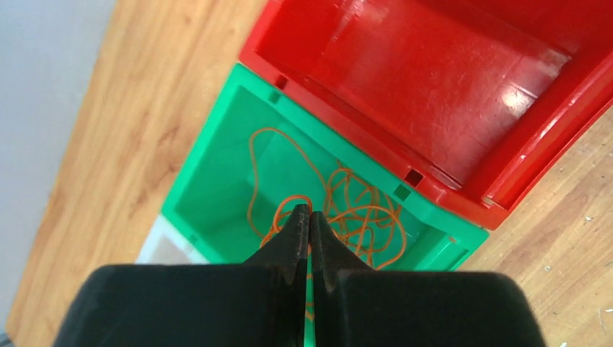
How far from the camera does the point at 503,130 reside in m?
0.203

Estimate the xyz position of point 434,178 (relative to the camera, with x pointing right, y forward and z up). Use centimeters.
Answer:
(6.2, 15.6, -0.1)

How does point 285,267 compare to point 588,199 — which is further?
point 588,199

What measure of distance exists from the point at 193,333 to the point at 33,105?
418 mm

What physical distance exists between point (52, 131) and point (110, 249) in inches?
6.01

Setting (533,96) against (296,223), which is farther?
(533,96)

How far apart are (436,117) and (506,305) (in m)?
0.204

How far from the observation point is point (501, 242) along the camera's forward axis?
212 mm

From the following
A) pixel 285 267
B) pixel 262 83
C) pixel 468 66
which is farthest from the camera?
pixel 468 66

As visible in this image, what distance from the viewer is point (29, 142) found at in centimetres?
34.3

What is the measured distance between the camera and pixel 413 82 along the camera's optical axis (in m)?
0.221

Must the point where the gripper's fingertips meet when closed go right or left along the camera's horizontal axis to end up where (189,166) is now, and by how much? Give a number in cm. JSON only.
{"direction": "left", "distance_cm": 8.1}

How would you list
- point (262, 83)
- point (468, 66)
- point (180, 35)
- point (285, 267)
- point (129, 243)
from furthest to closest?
point (129, 243)
point (180, 35)
point (468, 66)
point (262, 83)
point (285, 267)

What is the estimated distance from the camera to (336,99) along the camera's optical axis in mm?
221

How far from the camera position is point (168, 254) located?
0.227 metres

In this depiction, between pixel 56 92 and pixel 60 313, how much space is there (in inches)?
11.78

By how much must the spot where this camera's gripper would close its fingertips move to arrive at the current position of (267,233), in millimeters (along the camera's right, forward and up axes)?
(-36, 104, -27)

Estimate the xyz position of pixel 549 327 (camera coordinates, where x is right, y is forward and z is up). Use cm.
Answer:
(15.9, 20.7, -10.1)

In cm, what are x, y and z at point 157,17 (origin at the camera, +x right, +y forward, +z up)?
(-15.2, 30.5, 15.7)

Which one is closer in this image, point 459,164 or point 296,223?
point 296,223

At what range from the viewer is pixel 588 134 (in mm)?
188

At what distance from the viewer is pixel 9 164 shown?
34.2cm

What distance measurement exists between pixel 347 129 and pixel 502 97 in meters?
0.115

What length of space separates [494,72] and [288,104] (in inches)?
5.42

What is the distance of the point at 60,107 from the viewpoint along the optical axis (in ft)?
1.136

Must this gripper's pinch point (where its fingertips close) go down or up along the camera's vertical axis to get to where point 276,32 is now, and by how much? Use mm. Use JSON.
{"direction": "up", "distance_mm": 104}

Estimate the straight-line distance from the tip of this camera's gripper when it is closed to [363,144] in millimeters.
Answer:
47
